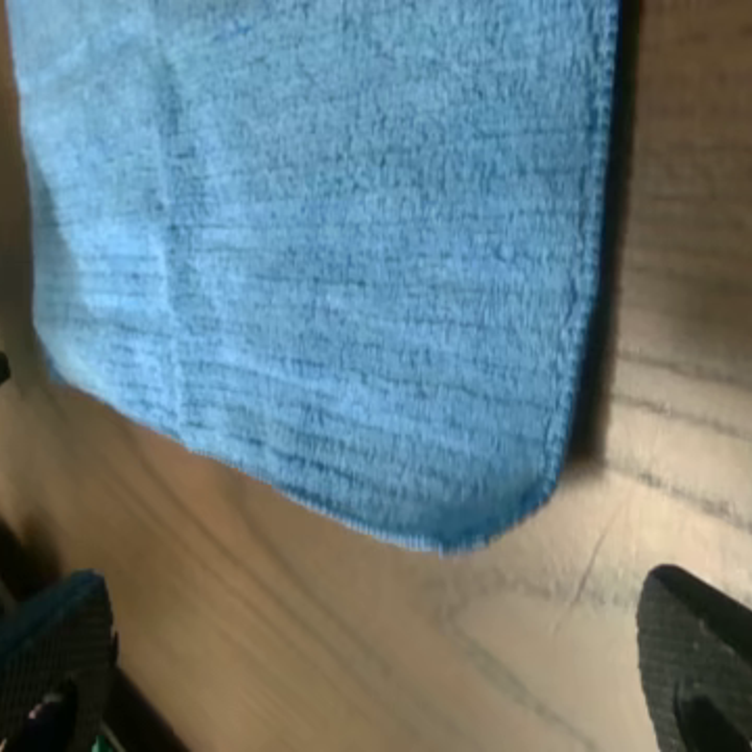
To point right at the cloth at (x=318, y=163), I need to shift 12 mm to the left and 48 mm up.
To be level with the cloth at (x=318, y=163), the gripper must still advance 103 mm.
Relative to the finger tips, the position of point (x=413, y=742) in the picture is lower.
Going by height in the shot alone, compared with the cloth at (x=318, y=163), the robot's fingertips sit lower.
